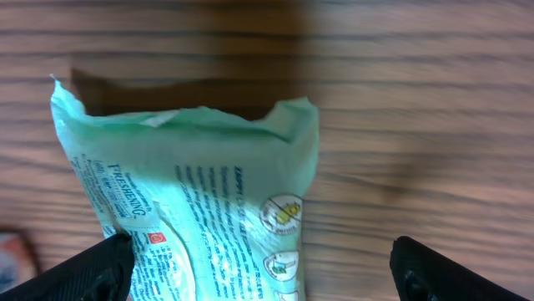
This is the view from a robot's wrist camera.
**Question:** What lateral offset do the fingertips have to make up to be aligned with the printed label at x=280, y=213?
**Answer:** 0.5 cm right

